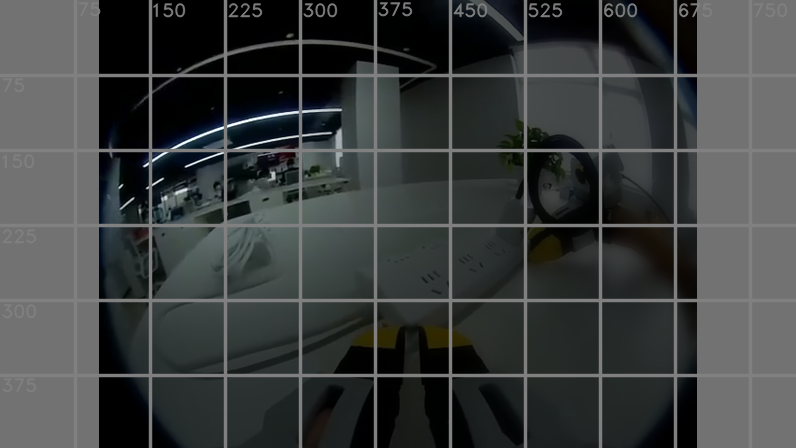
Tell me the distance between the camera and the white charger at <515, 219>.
20 centimetres
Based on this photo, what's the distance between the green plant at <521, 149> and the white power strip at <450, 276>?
92 centimetres
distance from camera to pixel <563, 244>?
19 centimetres
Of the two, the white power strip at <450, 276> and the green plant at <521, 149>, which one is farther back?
the green plant
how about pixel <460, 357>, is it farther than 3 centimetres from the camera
yes
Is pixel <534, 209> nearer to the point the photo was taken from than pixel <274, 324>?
no
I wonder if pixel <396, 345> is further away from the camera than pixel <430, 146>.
no
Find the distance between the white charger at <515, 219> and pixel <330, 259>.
24 centimetres
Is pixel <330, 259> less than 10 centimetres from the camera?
no
